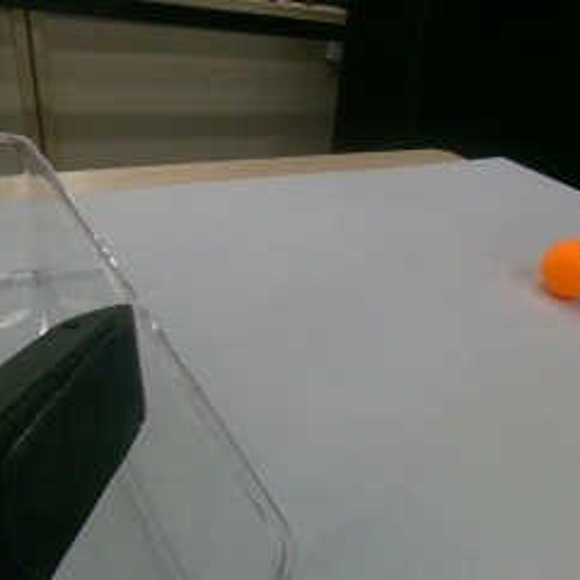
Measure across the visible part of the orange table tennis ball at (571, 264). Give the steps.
True size: about 4.0 cm
Opposite edges: (571, 240), (571, 298)
Size in the image = 298 - 240 = 58 px
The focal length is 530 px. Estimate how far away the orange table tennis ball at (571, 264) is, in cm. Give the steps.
Distance from the camera = focal length * true size / size in the image = 530 * 4.0 / 58 = 36.6 cm
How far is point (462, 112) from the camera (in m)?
1.31
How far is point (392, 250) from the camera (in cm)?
39.4
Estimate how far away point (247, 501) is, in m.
0.10
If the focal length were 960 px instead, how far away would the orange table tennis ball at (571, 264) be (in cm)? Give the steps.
Distance from the camera = focal length * true size / size in the image = 960 * 4.0 / 58 = 66.2 cm
